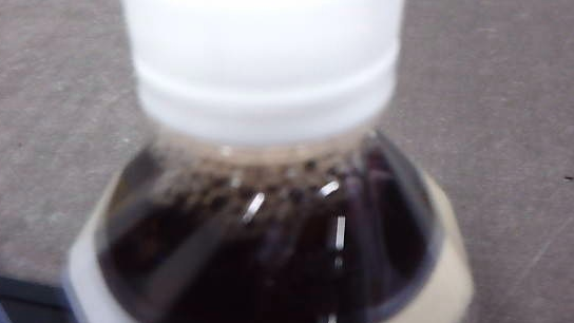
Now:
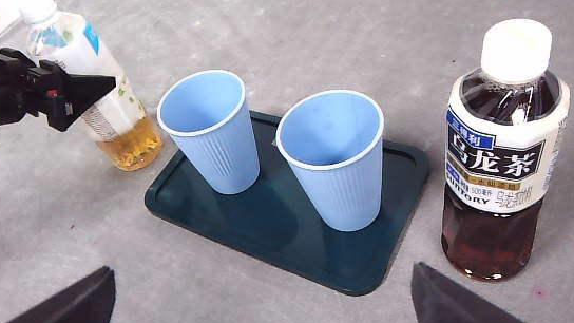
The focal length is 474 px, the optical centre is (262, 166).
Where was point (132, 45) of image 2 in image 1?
out of view
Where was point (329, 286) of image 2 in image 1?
out of view
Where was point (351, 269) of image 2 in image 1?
out of view
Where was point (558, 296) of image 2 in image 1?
out of view
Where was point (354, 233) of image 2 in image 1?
out of view
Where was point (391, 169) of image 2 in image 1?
out of view
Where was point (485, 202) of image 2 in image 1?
out of view
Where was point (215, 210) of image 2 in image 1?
out of view
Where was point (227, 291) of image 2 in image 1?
out of view
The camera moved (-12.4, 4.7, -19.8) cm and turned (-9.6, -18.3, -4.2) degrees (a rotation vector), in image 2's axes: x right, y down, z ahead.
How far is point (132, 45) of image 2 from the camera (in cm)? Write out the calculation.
In image 1: out of view, so can't triangulate
Estimated depth ≈ 72.3 cm
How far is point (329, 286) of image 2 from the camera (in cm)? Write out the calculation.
In image 1: out of view, so can't triangulate
Estimated depth ≈ 39.7 cm
